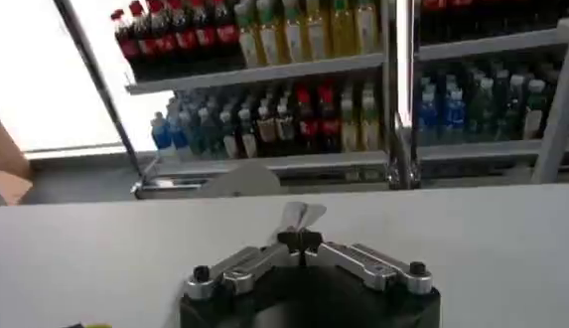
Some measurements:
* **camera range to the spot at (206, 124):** 120.3 cm
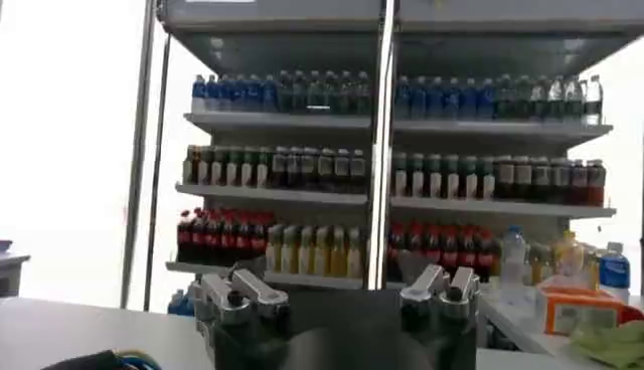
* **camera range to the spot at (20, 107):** 234.0 cm
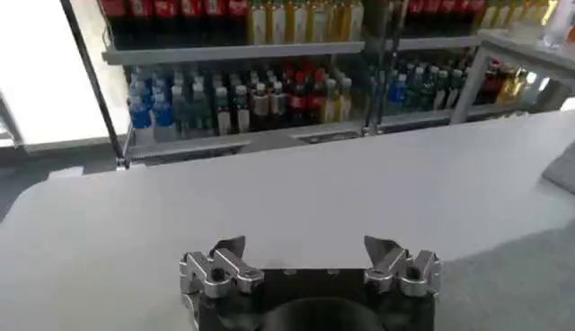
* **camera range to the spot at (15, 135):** 148.8 cm
